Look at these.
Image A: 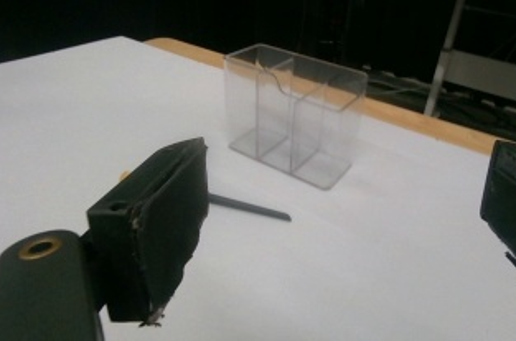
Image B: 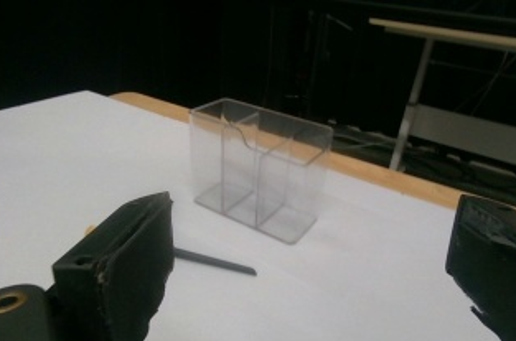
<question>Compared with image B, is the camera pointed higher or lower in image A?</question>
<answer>lower</answer>
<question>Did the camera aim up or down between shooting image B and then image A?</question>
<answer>down</answer>
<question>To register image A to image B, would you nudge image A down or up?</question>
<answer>down</answer>
